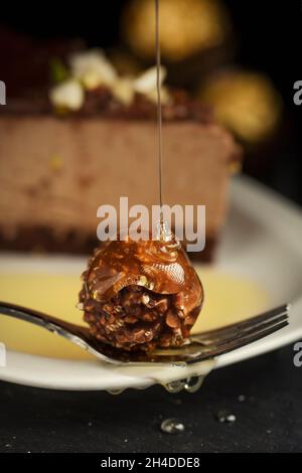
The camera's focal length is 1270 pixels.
the nut covered truffle z-depth: 294 mm
depth of the blurred golden sphere located at <244, 104>: 460 mm
point <183, 196> depth: 416 mm
nearest to cam (point <62, 312>|point <130, 242>): point <130, 242>
point <38, 392> camera depth: 314 mm
direct distance the nut covered truffle located at <141, 294>–point <130, 242>: 14 mm
measured distance the blurred golden sphere located at <244, 104> to point <38, 392>: 180 mm
